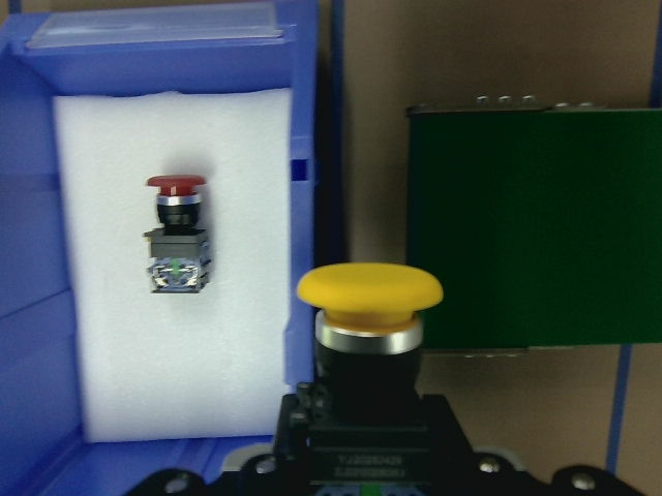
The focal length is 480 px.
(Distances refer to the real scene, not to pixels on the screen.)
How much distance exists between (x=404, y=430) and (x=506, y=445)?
33.8cm

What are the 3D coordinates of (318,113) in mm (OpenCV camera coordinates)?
(-12, -103, 362)

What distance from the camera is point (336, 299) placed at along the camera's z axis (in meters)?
0.13

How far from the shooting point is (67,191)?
34.5cm

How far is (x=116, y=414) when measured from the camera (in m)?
0.37

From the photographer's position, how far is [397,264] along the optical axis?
1.245ft

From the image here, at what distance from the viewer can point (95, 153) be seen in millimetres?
341

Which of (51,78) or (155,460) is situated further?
(155,460)

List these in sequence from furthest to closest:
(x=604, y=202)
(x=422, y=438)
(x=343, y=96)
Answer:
(x=343, y=96)
(x=604, y=202)
(x=422, y=438)

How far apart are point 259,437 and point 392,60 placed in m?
0.30

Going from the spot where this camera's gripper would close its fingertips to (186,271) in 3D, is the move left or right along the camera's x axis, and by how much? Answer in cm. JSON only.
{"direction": "left", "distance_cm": 11.2}

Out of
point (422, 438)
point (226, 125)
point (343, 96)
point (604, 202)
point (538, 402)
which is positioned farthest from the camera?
point (538, 402)

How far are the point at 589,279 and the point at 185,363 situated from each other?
29.1cm

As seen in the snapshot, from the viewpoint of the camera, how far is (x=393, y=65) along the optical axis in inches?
14.11

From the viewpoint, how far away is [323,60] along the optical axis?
356mm

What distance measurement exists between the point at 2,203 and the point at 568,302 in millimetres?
366

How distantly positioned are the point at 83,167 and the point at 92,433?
7.97 inches

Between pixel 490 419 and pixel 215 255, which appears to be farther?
pixel 490 419

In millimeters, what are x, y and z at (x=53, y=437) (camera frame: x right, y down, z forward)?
(-201, 135, 343)

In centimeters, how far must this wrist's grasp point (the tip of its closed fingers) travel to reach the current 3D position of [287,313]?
20.2

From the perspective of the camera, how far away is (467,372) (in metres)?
0.40

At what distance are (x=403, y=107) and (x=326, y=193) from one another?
0.286ft

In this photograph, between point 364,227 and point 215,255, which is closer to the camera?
point 215,255

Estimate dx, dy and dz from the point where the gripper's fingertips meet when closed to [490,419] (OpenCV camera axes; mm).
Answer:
(120, 85, 244)

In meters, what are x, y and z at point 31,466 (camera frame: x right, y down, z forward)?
(-0.203, 0.145, 0.320)

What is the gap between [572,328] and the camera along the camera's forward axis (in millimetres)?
319

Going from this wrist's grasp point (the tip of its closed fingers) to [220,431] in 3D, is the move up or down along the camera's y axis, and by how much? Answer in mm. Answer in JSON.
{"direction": "down", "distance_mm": 82}
